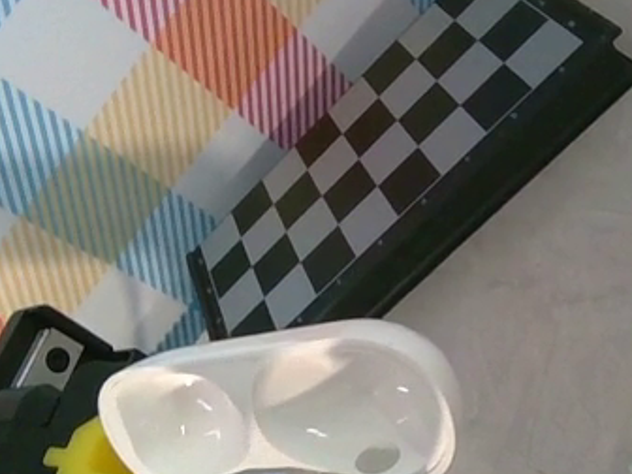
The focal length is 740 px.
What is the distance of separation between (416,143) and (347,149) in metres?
0.07

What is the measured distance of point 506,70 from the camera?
1.632 ft

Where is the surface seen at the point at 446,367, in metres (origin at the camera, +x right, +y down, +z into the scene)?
(0.015, 0.015, 0.084)

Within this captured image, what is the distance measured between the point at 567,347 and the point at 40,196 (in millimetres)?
434

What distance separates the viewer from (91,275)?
673 mm

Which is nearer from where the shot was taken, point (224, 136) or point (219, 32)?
point (219, 32)

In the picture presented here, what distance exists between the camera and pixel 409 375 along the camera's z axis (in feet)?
0.27

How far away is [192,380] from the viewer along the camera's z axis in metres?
0.11

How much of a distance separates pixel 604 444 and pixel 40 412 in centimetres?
30.7

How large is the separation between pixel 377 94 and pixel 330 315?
0.19 m

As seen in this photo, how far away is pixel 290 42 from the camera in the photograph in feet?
2.17

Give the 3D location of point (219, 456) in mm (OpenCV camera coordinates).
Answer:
(-14, 32, 106)

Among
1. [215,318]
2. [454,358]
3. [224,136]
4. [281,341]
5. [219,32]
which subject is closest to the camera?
[281,341]

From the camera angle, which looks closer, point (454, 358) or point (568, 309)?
point (568, 309)

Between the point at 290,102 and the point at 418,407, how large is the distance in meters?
0.62

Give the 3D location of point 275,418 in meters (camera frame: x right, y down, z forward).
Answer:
(-0.005, 0.024, 0.098)

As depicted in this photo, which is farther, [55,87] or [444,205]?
[55,87]

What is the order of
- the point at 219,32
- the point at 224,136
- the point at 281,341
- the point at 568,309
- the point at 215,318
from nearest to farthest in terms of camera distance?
the point at 281,341 < the point at 568,309 < the point at 215,318 < the point at 219,32 < the point at 224,136

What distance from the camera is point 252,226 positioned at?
24.23 inches

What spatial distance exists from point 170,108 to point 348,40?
0.17 metres

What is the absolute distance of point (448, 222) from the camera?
49.0 centimetres

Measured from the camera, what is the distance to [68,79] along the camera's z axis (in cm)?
60.0

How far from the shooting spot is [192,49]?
62.8cm
